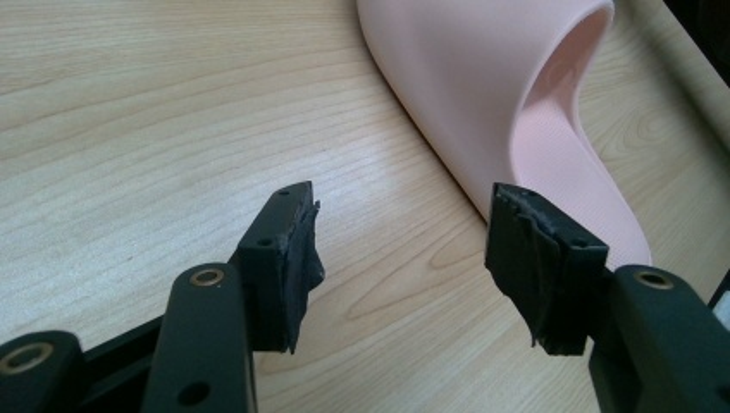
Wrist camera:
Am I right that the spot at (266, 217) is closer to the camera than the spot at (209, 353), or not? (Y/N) N
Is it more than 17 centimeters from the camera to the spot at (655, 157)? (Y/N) Y
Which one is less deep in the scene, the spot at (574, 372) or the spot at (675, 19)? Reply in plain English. The spot at (574, 372), I think.
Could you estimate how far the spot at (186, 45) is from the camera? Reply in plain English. The camera is 17.0 centimeters from the spot at (186, 45).
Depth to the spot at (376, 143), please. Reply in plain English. Approximately 19.5 centimeters.
